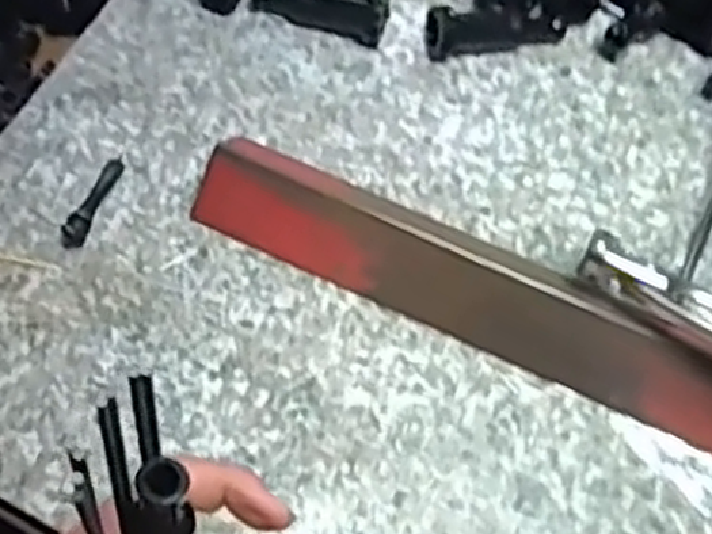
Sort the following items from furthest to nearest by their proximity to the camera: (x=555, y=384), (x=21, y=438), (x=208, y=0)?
(x=208, y=0), (x=555, y=384), (x=21, y=438)

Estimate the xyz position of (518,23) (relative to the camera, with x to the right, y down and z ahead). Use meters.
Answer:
(0.079, -0.119, 0.533)

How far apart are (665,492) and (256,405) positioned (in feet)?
0.54

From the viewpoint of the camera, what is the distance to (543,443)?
44.4cm

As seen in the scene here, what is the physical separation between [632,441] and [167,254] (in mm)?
209

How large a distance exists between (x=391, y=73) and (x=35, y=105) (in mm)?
173

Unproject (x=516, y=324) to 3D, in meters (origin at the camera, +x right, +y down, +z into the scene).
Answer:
(0.066, 0.024, 0.455)

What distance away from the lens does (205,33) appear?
1.733 ft

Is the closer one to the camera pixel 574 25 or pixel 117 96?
pixel 117 96

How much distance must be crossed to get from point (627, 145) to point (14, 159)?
288 mm

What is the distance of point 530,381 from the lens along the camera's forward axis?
45.8cm

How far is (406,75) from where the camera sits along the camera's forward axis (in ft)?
1.73

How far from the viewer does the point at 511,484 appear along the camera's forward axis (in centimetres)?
43.4

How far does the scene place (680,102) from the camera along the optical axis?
1.771ft

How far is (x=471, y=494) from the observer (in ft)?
1.41

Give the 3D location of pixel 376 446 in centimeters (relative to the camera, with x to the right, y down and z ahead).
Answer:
(0.8, 7.2, 43.4)

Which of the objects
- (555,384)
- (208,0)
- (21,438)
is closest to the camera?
(21,438)

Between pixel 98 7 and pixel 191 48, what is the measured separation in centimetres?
5.5

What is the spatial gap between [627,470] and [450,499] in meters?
0.07

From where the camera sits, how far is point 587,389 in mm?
459

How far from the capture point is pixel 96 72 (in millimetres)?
509

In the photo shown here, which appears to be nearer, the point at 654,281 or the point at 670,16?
the point at 654,281

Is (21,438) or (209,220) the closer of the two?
(21,438)
